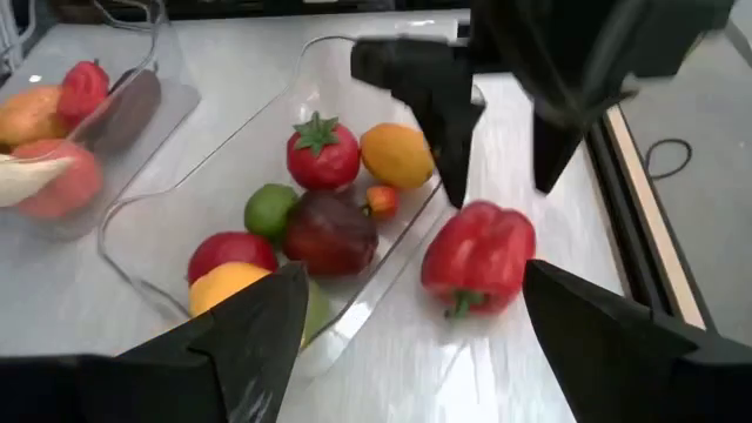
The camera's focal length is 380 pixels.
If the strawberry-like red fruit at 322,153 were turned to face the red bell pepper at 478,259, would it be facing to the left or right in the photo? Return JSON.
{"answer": "right"}
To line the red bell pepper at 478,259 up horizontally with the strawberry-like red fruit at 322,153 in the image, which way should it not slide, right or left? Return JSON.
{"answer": "right"}
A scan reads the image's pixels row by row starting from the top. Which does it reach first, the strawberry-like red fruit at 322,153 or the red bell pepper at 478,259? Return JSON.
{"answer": "the strawberry-like red fruit"}
